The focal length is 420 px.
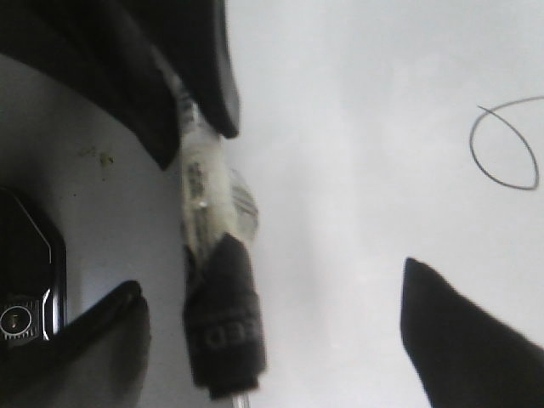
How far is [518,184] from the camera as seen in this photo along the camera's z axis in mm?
254

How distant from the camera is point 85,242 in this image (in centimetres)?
96.8

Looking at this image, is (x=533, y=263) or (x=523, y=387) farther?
(x=533, y=263)

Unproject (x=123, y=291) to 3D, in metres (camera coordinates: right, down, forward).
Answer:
(-0.036, 0.024, 0.105)

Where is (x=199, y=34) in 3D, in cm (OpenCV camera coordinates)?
(-1.7, -3.8, 10.1)

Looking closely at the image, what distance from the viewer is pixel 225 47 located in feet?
0.377

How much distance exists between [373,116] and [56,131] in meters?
0.905

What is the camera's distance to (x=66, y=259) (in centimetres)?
94.5

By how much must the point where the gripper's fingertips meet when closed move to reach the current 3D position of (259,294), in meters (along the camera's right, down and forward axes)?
(-0.011, 0.056, 0.250)

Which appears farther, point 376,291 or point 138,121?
point 376,291

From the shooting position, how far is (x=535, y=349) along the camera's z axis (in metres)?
0.076

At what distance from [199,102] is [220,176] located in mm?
23

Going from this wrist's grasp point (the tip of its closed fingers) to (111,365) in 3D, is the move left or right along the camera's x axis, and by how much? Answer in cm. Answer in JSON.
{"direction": "left", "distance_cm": 3.7}

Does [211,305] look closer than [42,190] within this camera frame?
Yes

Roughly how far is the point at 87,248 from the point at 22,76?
0.437 metres

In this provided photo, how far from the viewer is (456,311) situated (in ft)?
0.295

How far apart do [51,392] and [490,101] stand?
0.280m

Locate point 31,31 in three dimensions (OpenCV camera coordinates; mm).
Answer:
(-53, -36, 93)

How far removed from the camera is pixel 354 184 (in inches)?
12.55

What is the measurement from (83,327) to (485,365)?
0.078 metres

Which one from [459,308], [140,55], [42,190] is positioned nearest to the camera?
[459,308]

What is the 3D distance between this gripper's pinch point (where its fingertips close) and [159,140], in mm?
65

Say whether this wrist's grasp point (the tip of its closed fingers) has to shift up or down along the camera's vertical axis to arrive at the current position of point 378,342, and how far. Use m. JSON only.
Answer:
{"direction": "down", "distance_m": 0.073}

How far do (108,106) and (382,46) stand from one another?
248 mm

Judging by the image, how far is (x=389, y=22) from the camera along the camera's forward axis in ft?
1.025

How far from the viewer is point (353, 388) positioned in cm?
30.6

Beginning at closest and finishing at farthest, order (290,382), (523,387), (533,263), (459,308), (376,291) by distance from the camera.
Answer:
(523,387) → (459,308) → (533,263) → (376,291) → (290,382)
